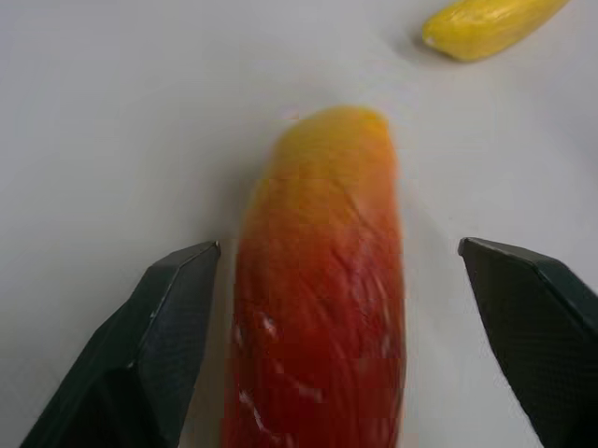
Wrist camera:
Question: please estimate depth for the mango at (322, 309)
Answer: 2.8 in

Question: Roughly how far is the mango at (322, 309) from the spot at (269, 406) in the actual scene?
Answer: 0.8 in

Question: quick check: the spot at (341, 132) or the spot at (383, 326) closer to cam?
Answer: the spot at (383, 326)

Question: Is the spot at (364, 208) at a shallower depth than the spot at (589, 305)? Answer yes or no.
Answer: no

